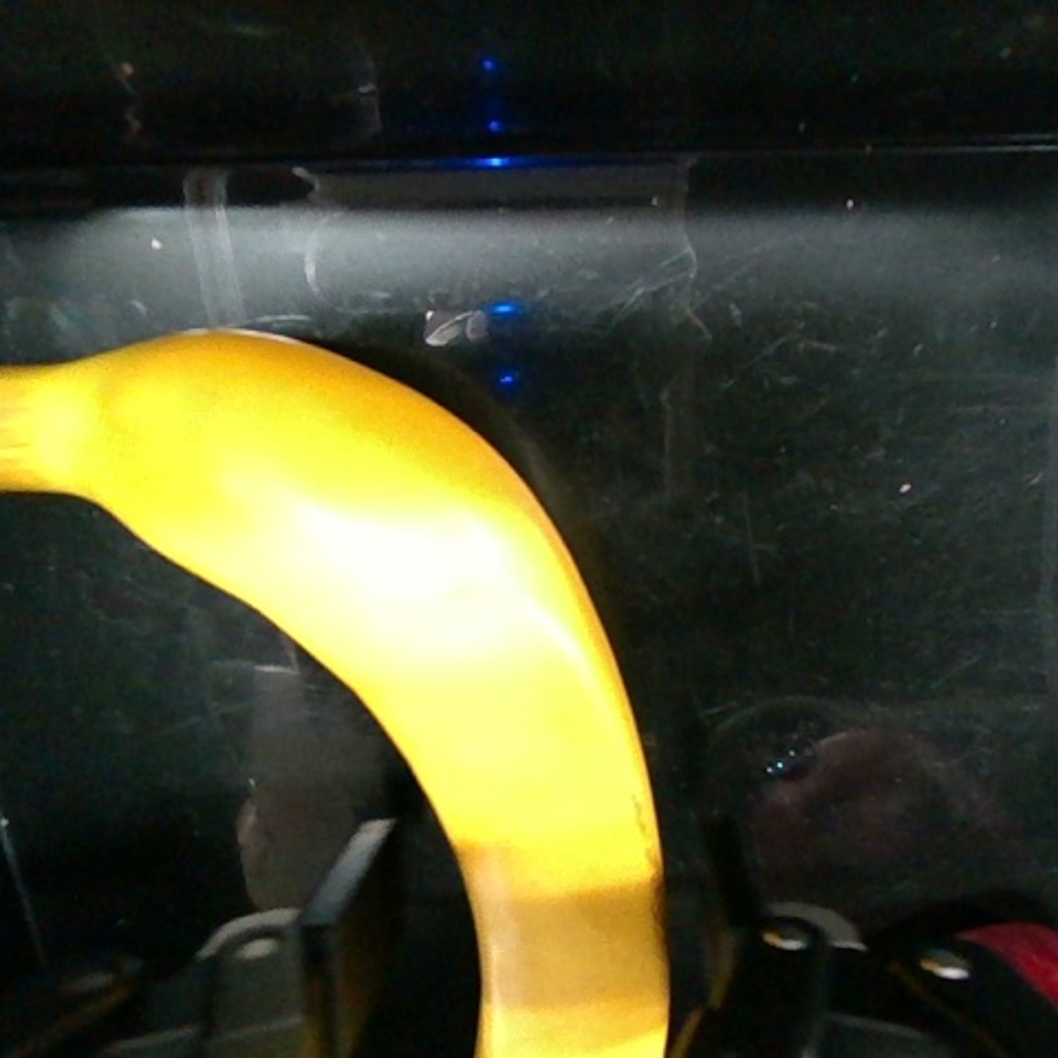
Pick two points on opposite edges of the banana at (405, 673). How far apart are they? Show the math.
Physical size ≈ 11.9 cm
Opposite edges: (91, 358), (662, 931)
Apparent size = sqrt((662 - 91)^2 + (931 - 358)^2) = 809 px
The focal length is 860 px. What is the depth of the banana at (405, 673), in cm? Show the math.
Distance from the camera = focal length * physical size / apparent size = 860 * 11.9 / 809 = 12.7 cm
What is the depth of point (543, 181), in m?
0.132
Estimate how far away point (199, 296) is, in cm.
13.3
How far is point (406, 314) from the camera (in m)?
0.136
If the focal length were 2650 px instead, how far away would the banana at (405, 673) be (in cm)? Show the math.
Distance from the camera = focal length * physical size / apparent size = 2650 * 11.9 / 809 = 39.0 cm
